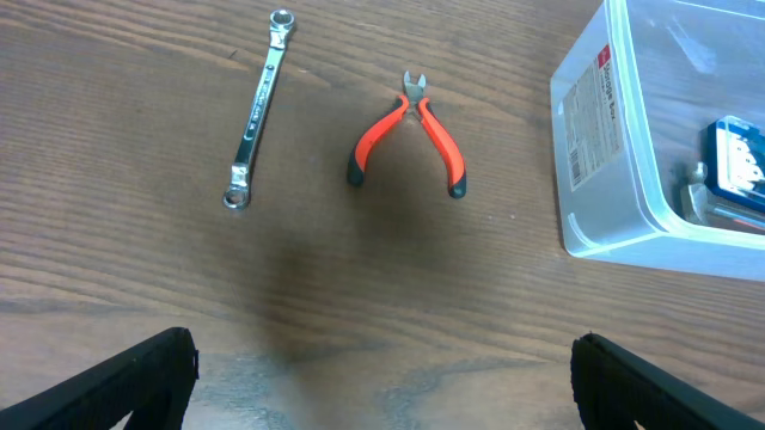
Q1. Suppose the image were accidentally flipped top-to-bottom. On which side of centre would the wrench at <237, 192> then be, left or right? Return JSON.
A1. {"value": "left"}

Q2. If every pixel's x is replaced by image width minus x, does the pliers at <412, 97> then sit to the right or left of the white label at <593, 135>? Return JSON.
A2. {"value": "right"}

Q3. If the white label at <593, 135> had been mistakenly moved to exactly where the wrench at <237, 192> is, which way would it need to go back in the image, left or right? Return JSON.
A3. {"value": "right"}

Q4. For the part of the container at <660, 72> to be deleted by the crop, which half of the frame should be trimmed off, right or left? Return JSON.
A4. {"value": "right"}

